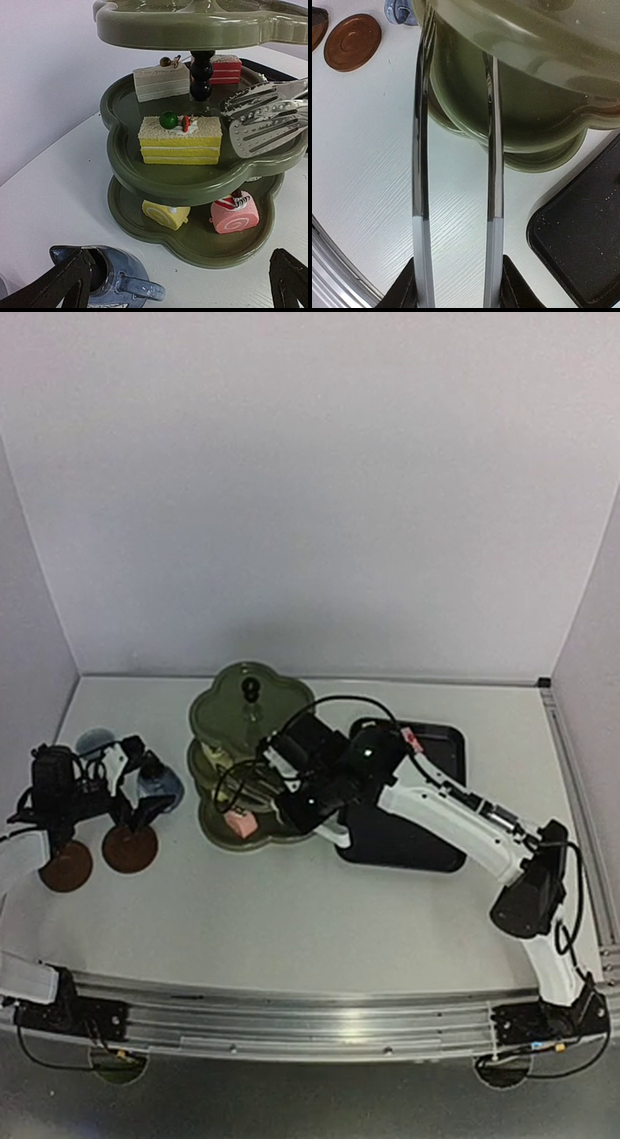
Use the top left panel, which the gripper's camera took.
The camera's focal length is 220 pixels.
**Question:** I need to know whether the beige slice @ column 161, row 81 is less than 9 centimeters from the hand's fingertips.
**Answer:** no

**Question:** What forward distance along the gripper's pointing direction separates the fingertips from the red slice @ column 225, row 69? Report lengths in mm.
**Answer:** 231 millimeters

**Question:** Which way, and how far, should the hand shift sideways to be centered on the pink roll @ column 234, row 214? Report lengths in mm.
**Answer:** 61 millimeters right

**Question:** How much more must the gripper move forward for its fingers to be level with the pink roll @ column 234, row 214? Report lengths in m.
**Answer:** 0.129 meters

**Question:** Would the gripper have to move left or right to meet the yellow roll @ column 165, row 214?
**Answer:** left

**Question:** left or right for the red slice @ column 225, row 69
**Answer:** right

